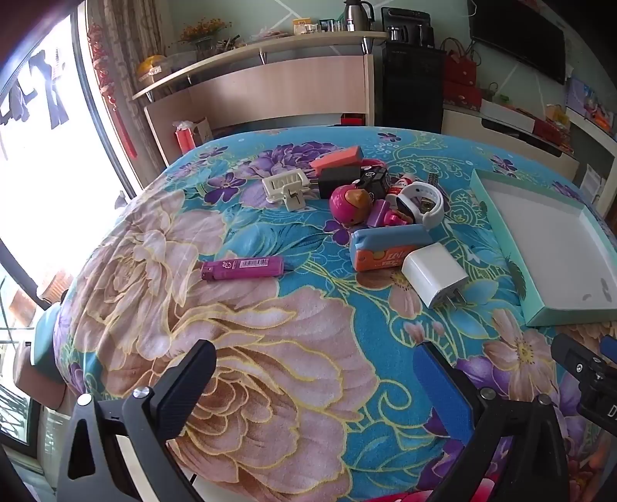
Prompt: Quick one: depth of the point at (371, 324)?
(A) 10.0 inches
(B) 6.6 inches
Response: B

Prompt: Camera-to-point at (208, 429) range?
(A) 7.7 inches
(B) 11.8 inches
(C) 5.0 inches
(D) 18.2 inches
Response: C

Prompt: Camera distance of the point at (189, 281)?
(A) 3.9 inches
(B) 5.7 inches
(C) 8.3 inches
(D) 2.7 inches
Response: C

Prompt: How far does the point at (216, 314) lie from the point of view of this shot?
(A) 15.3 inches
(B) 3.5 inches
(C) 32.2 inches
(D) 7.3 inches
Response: D

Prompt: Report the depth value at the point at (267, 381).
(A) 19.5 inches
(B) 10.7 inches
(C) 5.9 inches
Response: C

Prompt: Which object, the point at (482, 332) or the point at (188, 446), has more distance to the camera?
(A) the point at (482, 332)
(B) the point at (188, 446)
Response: A

